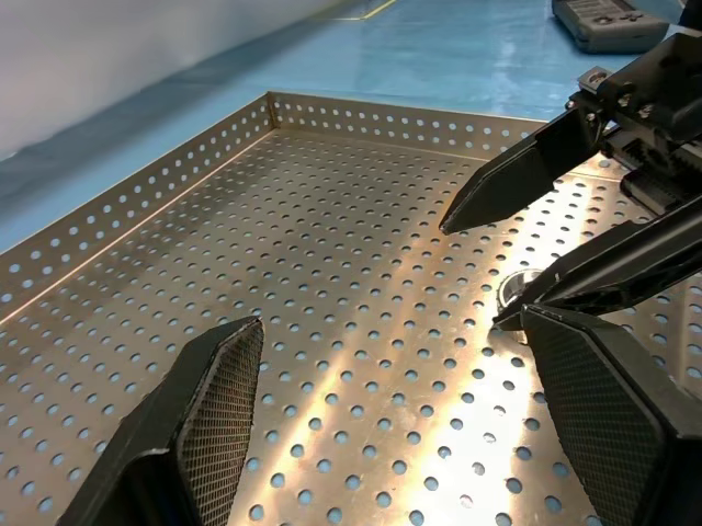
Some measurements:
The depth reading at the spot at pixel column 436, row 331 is 24 cm.
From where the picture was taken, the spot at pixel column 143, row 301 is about 29 cm away.
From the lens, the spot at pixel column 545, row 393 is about 10 cm away.
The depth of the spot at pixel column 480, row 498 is 17 cm.
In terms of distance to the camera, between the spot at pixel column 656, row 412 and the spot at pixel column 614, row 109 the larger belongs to the spot at pixel column 614, row 109.
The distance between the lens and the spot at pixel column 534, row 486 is 18 cm.
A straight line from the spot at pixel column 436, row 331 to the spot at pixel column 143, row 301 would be 19 cm long.
